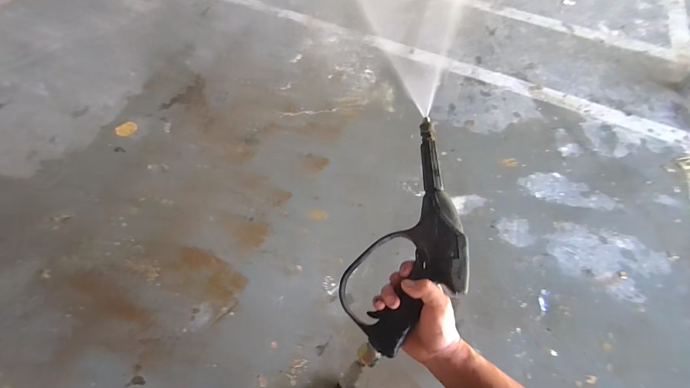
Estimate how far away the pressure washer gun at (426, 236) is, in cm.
46.6
